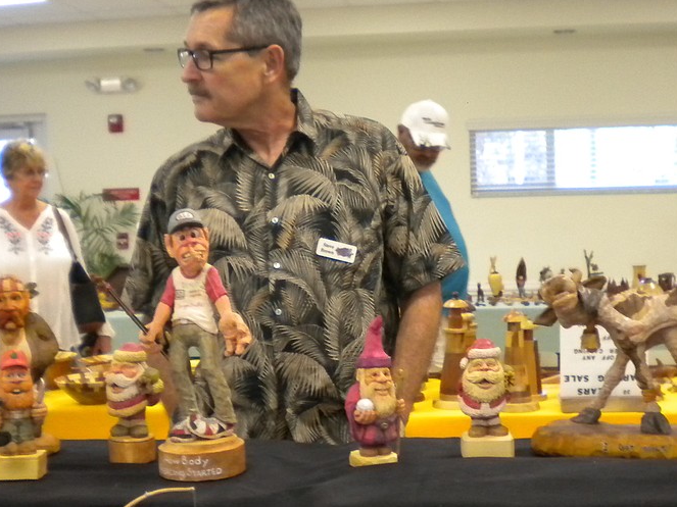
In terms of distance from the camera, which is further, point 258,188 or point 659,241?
point 659,241

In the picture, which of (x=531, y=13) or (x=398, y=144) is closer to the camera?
(x=398, y=144)

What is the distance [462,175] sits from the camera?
940cm

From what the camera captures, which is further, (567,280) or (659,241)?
(659,241)

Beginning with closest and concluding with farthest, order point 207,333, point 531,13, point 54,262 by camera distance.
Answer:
1. point 207,333
2. point 54,262
3. point 531,13

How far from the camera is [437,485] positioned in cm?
133

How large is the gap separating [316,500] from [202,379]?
1.01 feet

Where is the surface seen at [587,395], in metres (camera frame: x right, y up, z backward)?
(0.68, -0.38, -2.63)

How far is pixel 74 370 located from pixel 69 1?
563 centimetres

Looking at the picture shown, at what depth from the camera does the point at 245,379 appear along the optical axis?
1.89 m

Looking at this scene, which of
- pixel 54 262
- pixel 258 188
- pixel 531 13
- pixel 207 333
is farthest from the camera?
pixel 531 13

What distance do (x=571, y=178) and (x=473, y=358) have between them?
8004mm

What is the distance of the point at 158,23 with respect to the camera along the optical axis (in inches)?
357

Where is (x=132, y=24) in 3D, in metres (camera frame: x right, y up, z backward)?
(-1.87, 2.07, -9.10)

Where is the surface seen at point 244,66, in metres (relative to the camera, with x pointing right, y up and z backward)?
(-0.17, 0.34, -1.80)

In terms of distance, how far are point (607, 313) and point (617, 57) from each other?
8.11 meters

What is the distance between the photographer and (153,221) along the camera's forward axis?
199 cm

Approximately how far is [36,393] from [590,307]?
2.97 feet

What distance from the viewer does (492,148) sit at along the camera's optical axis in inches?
372

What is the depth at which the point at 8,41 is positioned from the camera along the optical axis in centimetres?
934

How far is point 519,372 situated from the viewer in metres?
3.08

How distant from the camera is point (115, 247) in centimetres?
993

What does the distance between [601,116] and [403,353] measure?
771cm
